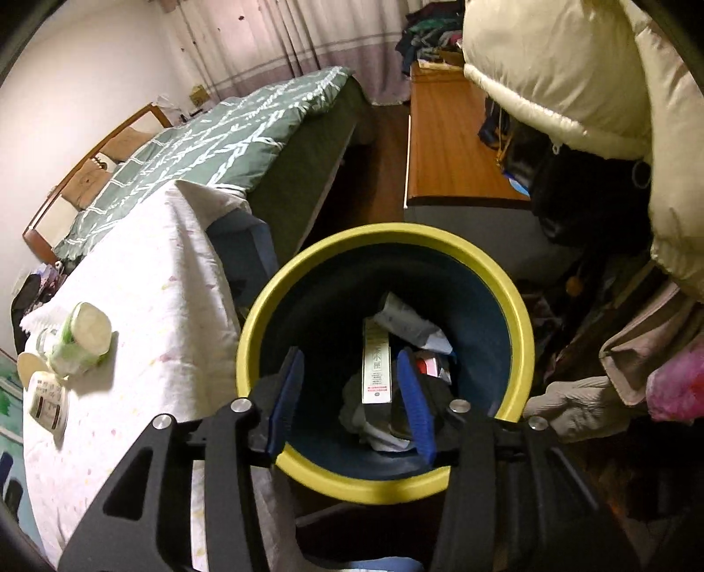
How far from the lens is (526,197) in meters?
0.405

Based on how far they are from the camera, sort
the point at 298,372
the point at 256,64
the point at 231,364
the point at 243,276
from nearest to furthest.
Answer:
the point at 298,372, the point at 231,364, the point at 243,276, the point at 256,64

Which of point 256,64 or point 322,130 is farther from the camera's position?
point 256,64

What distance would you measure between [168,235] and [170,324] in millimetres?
130

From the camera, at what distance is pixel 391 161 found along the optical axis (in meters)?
1.672

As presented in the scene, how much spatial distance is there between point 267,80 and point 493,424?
3.223m

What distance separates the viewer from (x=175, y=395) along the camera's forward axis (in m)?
0.153

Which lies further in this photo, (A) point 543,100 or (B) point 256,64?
(B) point 256,64

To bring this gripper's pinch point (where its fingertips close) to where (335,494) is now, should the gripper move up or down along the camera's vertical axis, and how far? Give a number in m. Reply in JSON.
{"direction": "down", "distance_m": 0.094}

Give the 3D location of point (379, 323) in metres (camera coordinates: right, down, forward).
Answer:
(0.036, 0.043, 0.317)

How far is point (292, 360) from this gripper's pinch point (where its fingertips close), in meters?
0.037

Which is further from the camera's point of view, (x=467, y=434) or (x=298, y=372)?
(x=298, y=372)

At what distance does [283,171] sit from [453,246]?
798 mm

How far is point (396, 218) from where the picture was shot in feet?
4.420

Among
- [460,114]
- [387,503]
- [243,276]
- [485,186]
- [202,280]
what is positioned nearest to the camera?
[387,503]

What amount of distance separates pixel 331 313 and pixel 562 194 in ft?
0.957

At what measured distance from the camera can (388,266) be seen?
0.279 metres

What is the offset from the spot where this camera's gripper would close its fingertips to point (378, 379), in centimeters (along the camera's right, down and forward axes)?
(3.1, 6.4, 15.4)

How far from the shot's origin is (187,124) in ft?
5.800

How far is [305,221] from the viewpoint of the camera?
1012mm

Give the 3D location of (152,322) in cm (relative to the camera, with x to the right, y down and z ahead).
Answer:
(-17.6, 3.1, 19.4)

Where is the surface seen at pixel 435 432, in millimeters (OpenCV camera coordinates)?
(25, 43, 68)

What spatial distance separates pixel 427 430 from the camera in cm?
7.0

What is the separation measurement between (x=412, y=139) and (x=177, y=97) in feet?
10.868

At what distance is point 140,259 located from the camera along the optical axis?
0.833 feet

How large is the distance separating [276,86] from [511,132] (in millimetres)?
1867

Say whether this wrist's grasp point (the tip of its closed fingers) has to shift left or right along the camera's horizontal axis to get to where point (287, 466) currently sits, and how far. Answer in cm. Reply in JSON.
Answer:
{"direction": "left", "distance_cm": 4.3}
